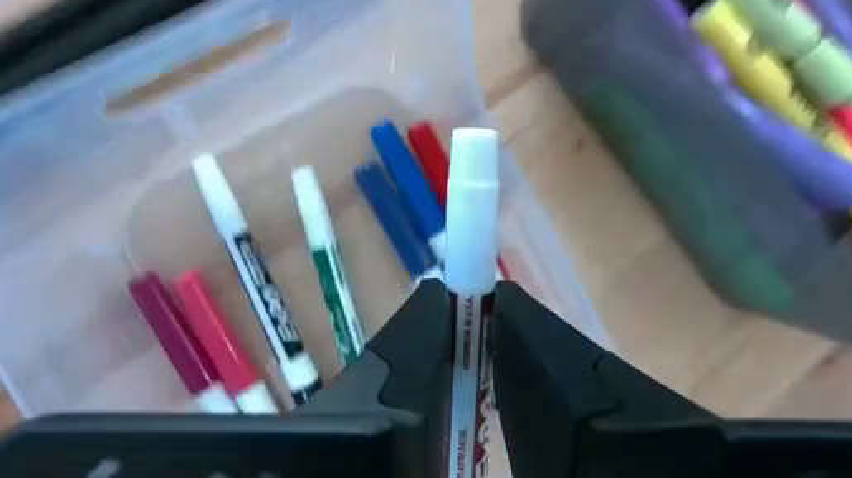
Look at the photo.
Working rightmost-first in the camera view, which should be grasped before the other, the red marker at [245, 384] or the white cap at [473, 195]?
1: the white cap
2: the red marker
1
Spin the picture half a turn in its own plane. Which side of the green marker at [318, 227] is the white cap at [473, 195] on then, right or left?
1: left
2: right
1
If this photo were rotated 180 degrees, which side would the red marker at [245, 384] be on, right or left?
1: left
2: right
2
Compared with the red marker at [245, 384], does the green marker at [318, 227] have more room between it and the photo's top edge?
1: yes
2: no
2
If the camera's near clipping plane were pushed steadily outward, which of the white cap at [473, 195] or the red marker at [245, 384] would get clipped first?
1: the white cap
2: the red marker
1
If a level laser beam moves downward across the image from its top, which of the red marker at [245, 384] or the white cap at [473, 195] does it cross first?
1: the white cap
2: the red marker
1
